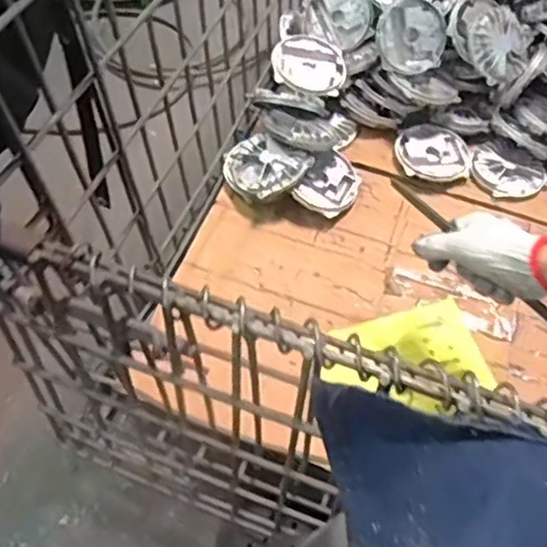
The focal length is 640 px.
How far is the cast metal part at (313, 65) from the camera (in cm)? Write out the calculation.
Edge pixels: (271, 65), (346, 65)
Actual size ≈ 11.1 cm
Size in pixels = 346 - 271 = 75 px
Depth = focal length · actual size / size in pixels = 640 · 11.1 / 75 = 94.7 cm
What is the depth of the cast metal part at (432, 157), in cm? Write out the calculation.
Edge pixels: (394, 154), (471, 154)
Actual size ≈ 11.5 cm
Size in pixels = 471 - 394 = 77 px
Depth = focal length · actual size / size in pixels = 640 · 11.5 / 77 = 95.6 cm
